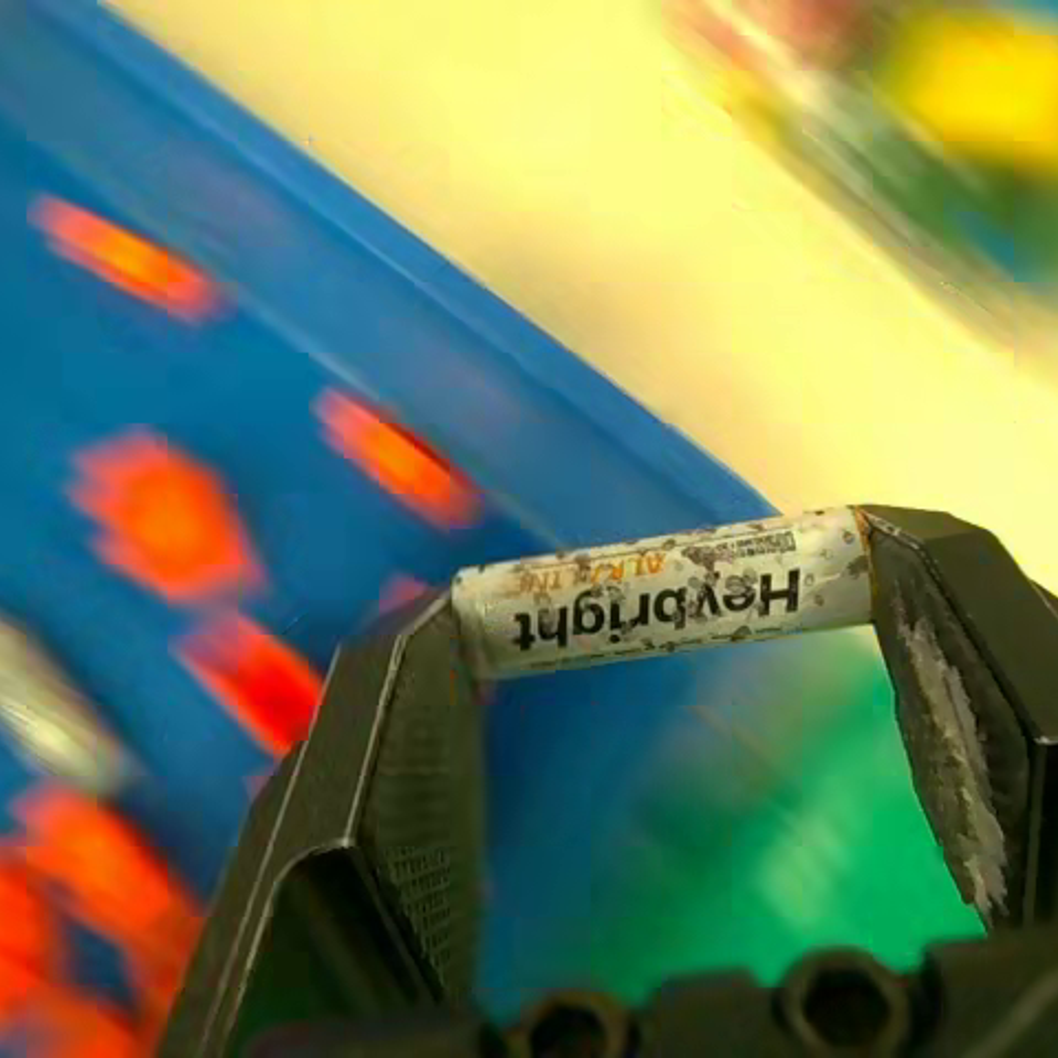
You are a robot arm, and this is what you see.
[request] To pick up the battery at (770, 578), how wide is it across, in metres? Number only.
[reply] 0.013
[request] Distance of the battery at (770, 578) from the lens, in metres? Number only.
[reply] 0.096
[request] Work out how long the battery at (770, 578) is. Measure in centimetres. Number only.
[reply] 4.5
